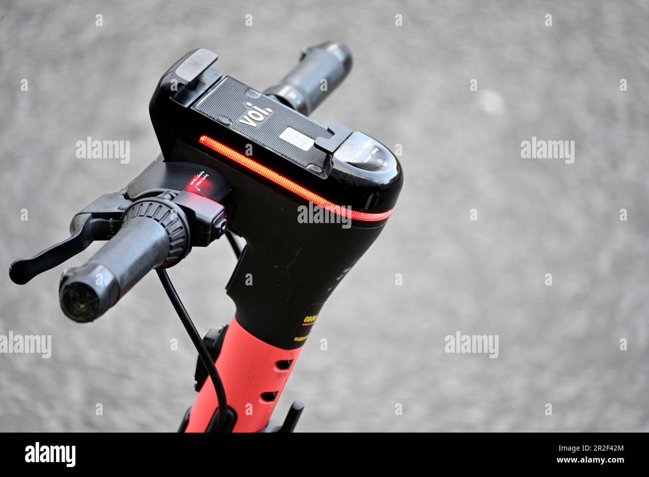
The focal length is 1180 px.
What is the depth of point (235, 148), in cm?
93.4
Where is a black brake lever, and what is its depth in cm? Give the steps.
Pixel: (79, 238)
Opposite edges: (13, 281), (129, 200)
Apparent span = √((129 − 13)² + (281 − 200)²) = 141 px
Physical span ≈ 10.8 cm
Depth = focal length × physical span ÷ apparent span = 1180 × 10.8 ÷ 141 = 90.4 cm
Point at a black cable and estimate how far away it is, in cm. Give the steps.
Pixel: (197, 344)
Opposite edges: (161, 269), (224, 424)
Apparent span = √((224 − 161)² + (424 − 269)²) = 167 px
Physical span ≈ 14.1 cm
Depth = focal length × physical span ÷ apparent span = 1180 × 14.1 ÷ 167 = 99.6 cm
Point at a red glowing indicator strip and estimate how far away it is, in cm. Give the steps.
Pixel: (289, 183)
Opposite edges: (198, 140), (383, 219)
Apparent span = √((383 − 198)² + (219 − 140)²) = 201 px
Physical span ≈ 15.9 cm
Depth = focal length × physical span ÷ apparent span = 1180 × 15.9 ÷ 201 = 93.3 cm
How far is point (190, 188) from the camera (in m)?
0.92
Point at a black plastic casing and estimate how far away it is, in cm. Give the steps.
Pixel: (266, 206)
Opposite edges: (186, 56), (329, 295)
Apparent span = √((329 − 186)² + (295 − 56)²) = 279 px
Physical span ≈ 22.4 cm
Depth = focal length × physical span ÷ apparent span = 1180 × 22.4 ÷ 279 = 94.7 cm
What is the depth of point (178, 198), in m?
0.90
